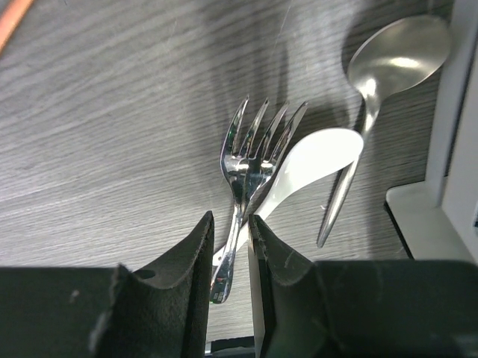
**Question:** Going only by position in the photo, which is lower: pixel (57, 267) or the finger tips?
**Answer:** pixel (57, 267)

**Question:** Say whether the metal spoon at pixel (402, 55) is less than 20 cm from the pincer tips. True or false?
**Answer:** true

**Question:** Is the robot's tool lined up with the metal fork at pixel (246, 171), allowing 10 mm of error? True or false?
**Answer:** false

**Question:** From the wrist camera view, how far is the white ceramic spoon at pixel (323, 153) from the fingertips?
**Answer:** 5.7 cm

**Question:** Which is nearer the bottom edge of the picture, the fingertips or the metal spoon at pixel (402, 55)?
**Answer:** the fingertips

